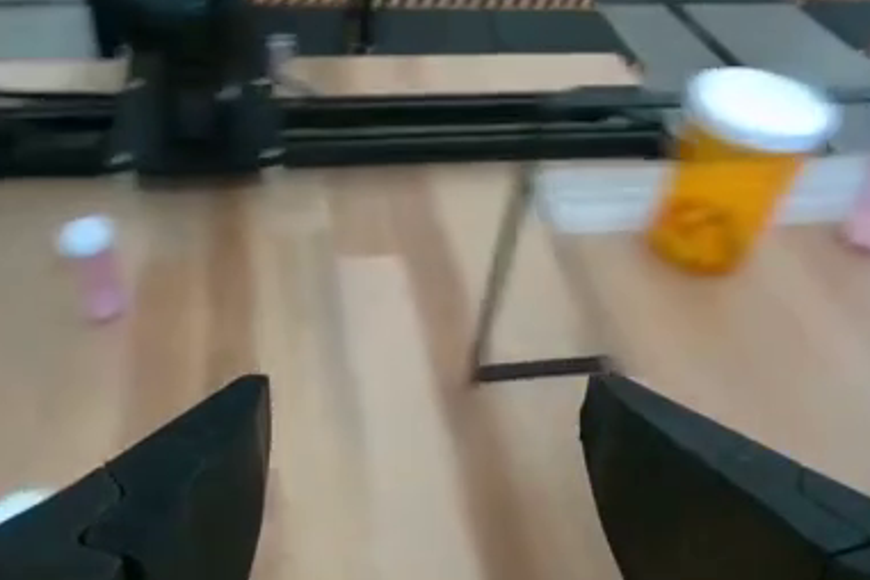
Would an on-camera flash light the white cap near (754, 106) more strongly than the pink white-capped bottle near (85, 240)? yes
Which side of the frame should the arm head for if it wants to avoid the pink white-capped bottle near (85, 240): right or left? right
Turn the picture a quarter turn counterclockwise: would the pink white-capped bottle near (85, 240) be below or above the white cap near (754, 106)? below
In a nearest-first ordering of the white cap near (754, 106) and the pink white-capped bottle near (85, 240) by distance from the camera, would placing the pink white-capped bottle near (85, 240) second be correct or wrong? correct
